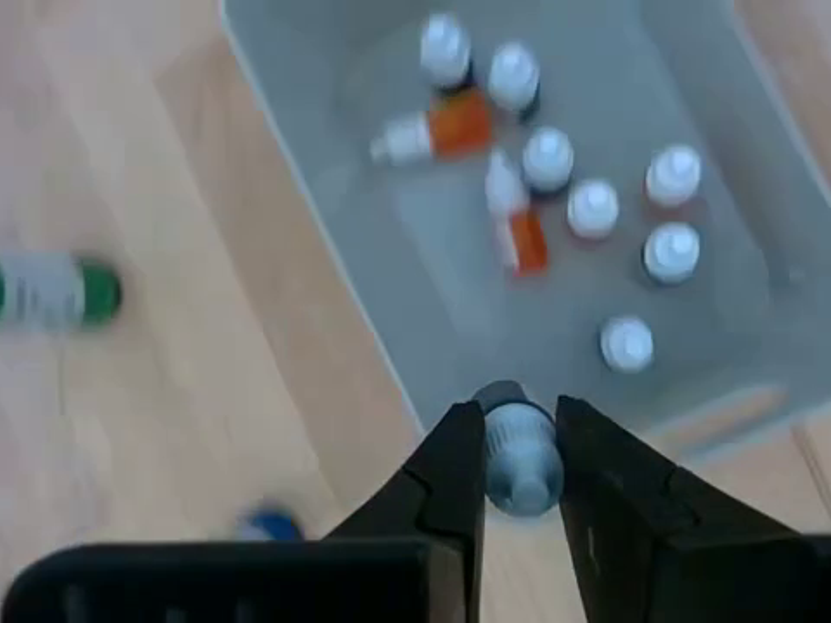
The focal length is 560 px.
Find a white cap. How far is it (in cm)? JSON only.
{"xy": [674, 173], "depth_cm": 20.6}
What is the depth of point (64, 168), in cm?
26.7
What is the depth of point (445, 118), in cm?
23.3
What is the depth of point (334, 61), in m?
0.241
